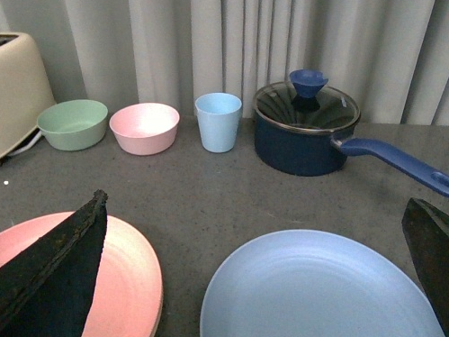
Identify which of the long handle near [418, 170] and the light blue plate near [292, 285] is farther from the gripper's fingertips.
The long handle
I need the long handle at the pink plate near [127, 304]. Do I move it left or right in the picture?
Left
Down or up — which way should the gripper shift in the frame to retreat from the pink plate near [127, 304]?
Up
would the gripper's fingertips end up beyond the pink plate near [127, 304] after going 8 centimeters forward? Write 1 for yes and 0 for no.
0
